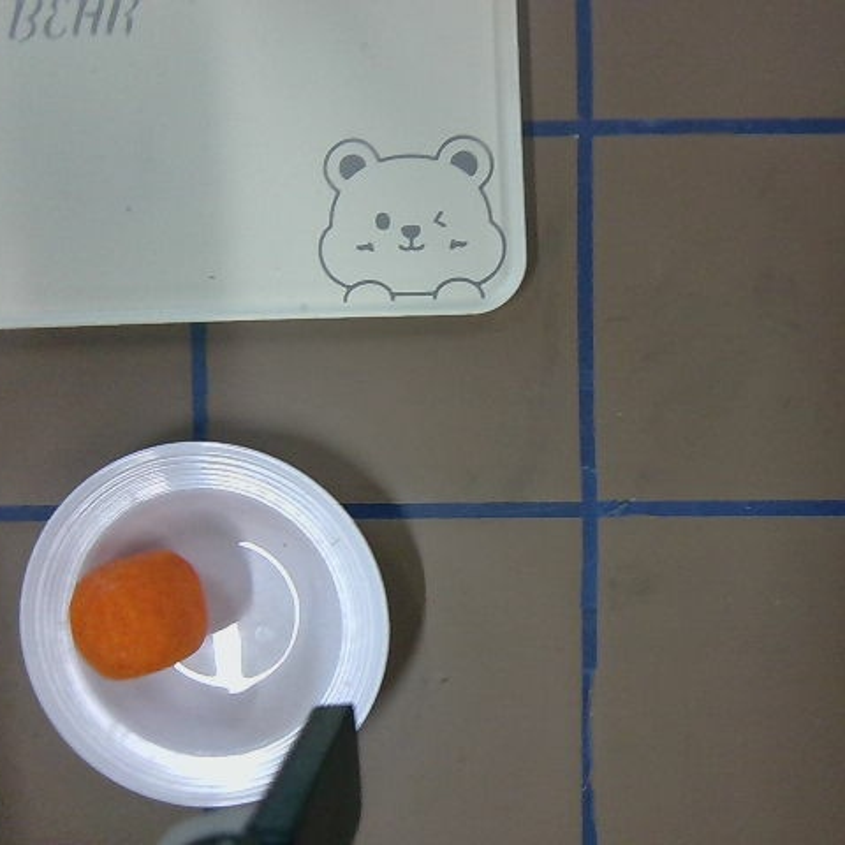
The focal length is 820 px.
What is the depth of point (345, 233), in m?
0.510
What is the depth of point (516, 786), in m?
0.527
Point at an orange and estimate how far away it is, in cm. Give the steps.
Location: (139, 611)
Endpoints: (124, 559), (153, 671)
Size in the image = √((153 - 124)² + (671 - 559)²) = 116 px
Actual size ≈ 6.6 cm
Distance = focal length · actual size / size in the image = 820 · 6.6 / 116 = 46.7 cm
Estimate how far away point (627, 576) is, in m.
0.521
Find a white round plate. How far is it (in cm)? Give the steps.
Location: (198, 731)
Endpoints: (53, 724), (346, 513)
Size in the image = √((346 - 53)² + (724 - 513)²) = 361 px
Actual size ≈ 22.2 cm
Distance = focal length · actual size / size in the image = 820 · 22.2 / 361 = 50.4 cm
